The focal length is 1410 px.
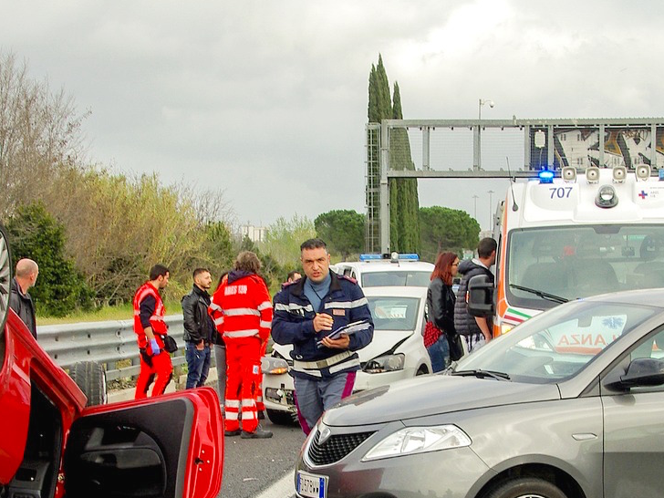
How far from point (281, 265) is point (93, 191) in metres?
19.5

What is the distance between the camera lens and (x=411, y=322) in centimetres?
1639

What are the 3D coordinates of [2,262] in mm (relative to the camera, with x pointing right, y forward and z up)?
(-1561, 6749, -67)

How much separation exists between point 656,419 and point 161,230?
36413 mm

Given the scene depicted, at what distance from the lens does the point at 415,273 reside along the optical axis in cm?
1833

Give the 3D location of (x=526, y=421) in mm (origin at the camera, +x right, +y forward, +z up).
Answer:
(916, 6548, -812)

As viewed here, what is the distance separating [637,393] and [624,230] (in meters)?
6.70

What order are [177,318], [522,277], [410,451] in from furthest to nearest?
[177,318]
[522,277]
[410,451]

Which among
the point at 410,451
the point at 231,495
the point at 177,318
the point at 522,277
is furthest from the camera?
the point at 177,318

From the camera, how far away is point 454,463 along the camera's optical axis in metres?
6.42

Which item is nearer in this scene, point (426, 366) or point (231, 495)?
point (231, 495)

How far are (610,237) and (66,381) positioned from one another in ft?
23.7

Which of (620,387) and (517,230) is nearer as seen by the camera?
(620,387)

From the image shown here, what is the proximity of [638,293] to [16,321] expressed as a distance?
3.33m

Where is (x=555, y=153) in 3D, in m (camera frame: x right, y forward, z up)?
(7.70, 48.34, 3.26)

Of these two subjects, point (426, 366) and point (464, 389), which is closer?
point (464, 389)

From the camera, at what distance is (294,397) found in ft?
42.9

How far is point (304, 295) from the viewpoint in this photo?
11.1 m

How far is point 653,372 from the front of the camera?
6.61 m

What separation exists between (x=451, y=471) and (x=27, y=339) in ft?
7.19

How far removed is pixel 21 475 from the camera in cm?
748

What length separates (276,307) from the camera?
11081mm

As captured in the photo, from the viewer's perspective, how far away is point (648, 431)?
670 centimetres
